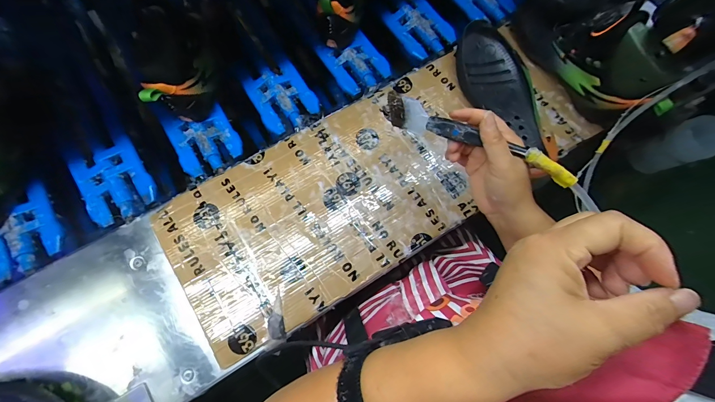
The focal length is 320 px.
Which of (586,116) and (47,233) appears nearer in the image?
(47,233)

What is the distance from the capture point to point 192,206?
42.4 cm

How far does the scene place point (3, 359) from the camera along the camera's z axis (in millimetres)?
379

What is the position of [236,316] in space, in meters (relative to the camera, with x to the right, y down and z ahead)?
(-0.150, 0.143, 0.390)

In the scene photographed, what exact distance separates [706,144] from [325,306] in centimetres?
75.5

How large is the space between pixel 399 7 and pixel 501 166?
448 millimetres

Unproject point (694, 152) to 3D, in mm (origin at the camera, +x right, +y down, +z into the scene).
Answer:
(641, -92, 605)

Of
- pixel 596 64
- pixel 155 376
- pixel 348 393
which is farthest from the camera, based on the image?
pixel 596 64

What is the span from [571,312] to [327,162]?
13.87 inches

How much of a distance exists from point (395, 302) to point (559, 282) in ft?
0.95

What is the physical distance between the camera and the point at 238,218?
16.68 inches

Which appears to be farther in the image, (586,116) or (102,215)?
(586,116)

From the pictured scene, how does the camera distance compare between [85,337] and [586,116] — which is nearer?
[85,337]

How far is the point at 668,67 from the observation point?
38.9cm

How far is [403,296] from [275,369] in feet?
0.83

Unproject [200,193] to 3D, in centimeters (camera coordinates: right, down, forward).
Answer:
(-21.4, -1.0, 42.9)

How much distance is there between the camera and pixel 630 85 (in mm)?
456

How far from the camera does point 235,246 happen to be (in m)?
0.41

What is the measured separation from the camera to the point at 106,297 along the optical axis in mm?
396

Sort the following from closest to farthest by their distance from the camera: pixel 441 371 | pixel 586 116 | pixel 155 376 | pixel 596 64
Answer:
pixel 441 371, pixel 155 376, pixel 596 64, pixel 586 116

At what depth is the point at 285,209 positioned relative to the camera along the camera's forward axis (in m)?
0.43

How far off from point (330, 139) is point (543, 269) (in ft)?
1.16

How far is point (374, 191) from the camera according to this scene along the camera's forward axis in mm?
445
